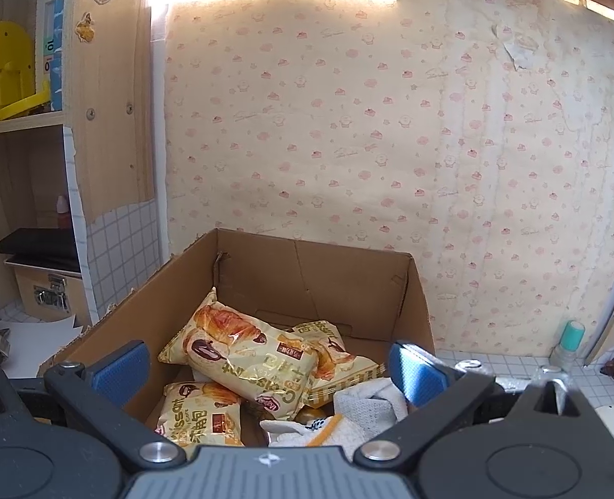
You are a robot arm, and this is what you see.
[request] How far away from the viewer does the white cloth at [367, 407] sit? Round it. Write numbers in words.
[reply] twenty-five centimetres
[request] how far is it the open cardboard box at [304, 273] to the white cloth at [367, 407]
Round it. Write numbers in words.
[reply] nineteen centimetres
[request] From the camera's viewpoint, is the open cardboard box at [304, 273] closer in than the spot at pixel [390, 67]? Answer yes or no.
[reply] no
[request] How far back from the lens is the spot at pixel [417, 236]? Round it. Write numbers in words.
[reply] thirty-nine centimetres
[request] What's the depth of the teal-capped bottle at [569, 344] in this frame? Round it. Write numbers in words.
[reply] thirty-eight centimetres
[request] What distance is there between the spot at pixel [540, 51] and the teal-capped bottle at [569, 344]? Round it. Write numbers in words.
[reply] thirty-four centimetres
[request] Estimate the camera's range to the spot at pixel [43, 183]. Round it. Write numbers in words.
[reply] forty-one centimetres
